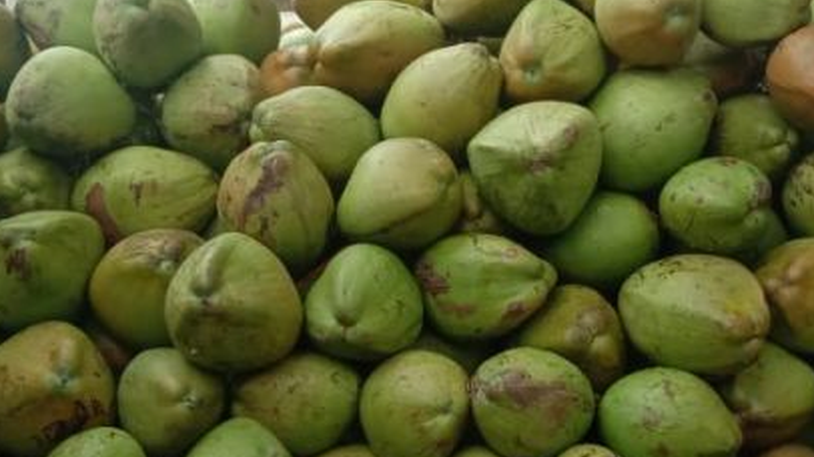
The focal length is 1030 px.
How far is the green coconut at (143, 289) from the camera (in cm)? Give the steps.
Edge pixels: (170, 229), (131, 349)
True size ≈ 31.4 cm
Apparent size = √((170 − 131)² + (349 − 229)²) = 126 px
Distance = focal length × true size ÷ apparent size = 1030 × 31.4 ÷ 126 = 256.7 cm
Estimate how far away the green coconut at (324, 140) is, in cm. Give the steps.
Edge pixels: (262, 100), (361, 155)
True size ≈ 29.0 cm
Apparent size = √((361 − 262)² + (155 − 100)²) = 113 px
Distance = focal length × true size ÷ apparent size = 1030 × 29.0 ÷ 113 = 264.3 cm
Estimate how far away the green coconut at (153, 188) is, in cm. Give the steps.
Edge pixels: (70, 201), (218, 180)
True size ≈ 38.8 cm
Apparent size = √((218 − 70)² + (201 − 180)²) = 149 px
Distance = focal length × true size ÷ apparent size = 1030 × 38.8 ÷ 149 = 268.2 cm
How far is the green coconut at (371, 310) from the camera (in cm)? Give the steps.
Edge pixels: (364, 243), (364, 363)
True size ≈ 28.6 cm
Apparent size = 363 − 243 = 120 px
Distance = focal length × true size ÷ apparent size = 1030 × 28.6 ÷ 120 = 245.5 cm
